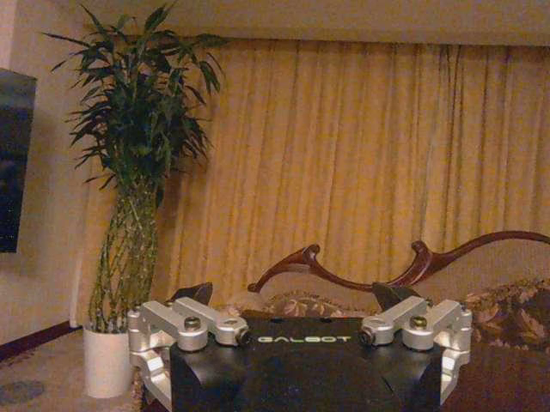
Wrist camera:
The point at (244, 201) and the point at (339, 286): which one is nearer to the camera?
the point at (339, 286)

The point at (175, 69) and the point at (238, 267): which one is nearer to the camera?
the point at (175, 69)

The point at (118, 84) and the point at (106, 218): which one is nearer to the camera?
the point at (118, 84)

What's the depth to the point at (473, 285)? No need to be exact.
5 feet

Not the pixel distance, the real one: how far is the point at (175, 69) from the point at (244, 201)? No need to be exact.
3 feet

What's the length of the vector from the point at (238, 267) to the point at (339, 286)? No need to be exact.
3 feet

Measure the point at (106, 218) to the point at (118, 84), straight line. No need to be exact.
4 feet

